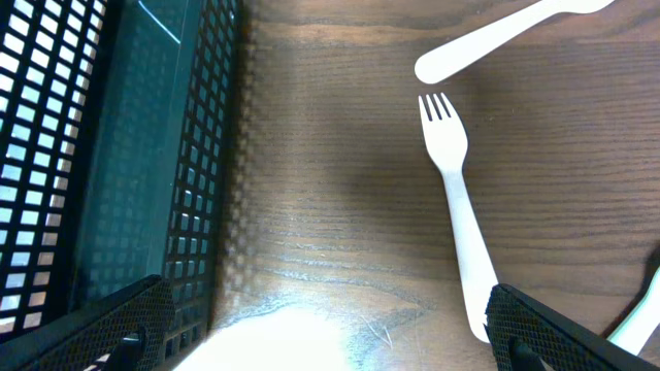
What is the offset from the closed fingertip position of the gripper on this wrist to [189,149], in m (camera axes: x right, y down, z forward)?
(-0.071, -0.053, 0.079)

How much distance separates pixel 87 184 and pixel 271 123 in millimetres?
139

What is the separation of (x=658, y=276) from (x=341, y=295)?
18.1 cm

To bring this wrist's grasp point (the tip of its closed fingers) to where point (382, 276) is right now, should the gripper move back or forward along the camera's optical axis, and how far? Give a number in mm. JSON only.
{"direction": "forward", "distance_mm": 113}

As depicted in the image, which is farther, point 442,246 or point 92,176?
point 92,176

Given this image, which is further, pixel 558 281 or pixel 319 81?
pixel 319 81

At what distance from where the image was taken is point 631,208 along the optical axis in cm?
20.0

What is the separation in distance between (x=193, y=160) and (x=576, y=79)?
0.815 feet

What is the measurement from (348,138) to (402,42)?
0.269 feet

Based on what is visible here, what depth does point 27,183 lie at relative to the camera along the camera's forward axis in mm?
199

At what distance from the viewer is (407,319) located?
7.93 inches

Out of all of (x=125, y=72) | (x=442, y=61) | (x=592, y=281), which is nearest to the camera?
(x=592, y=281)

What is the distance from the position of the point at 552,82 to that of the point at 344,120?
0.461 feet

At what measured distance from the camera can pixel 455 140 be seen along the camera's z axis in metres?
0.21

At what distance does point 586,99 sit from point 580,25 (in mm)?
55

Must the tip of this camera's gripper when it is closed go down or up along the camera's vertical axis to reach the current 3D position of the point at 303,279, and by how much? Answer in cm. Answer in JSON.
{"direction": "down", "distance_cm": 2.6}

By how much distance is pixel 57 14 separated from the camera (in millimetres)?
214

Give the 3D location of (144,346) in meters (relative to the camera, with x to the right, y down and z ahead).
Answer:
(-0.046, 0.041, 0.084)

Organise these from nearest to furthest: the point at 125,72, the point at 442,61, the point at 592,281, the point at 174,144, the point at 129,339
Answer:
the point at 129,339
the point at 174,144
the point at 592,281
the point at 442,61
the point at 125,72

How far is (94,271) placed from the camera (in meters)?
0.23

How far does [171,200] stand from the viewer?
0.482 feet

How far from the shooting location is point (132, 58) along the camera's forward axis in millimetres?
258

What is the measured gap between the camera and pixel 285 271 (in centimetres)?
21.5

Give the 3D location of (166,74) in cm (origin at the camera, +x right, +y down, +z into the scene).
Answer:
(-12.2, -8.3, 25.3)

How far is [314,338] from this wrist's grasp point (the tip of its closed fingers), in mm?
126

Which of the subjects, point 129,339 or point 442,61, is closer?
point 129,339

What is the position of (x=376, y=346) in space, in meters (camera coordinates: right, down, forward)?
(0.030, 0.098, 0.200)
